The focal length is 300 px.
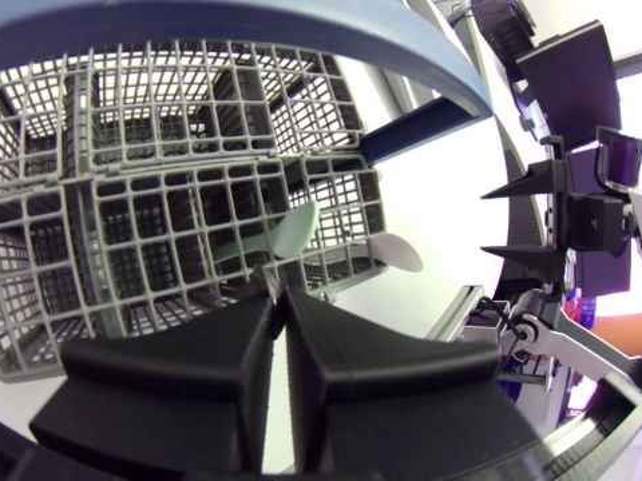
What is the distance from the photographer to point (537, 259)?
23.7cm

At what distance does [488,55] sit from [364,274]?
123.3cm

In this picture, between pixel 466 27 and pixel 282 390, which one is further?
pixel 466 27

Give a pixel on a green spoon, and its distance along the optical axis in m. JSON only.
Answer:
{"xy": [300, 229], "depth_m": 0.147}

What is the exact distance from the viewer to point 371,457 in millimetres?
33

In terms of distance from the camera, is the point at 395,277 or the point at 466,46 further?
the point at 466,46

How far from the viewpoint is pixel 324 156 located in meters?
0.168

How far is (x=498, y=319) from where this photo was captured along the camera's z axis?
38.0 centimetres

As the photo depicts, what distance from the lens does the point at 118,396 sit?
34 millimetres

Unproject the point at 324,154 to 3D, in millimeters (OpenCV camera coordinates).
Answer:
(3, -49, 169)

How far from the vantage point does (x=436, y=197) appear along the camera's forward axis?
0.452 m

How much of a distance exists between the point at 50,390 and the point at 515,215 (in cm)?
230.1

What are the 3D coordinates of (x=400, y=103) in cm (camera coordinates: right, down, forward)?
(12.3, -19.8, 40.5)

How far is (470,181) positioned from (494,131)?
30.7 centimetres

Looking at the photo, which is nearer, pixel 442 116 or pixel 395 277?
pixel 442 116

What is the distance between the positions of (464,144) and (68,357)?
0.653 m

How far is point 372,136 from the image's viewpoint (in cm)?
17.1

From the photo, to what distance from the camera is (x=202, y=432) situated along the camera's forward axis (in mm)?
33
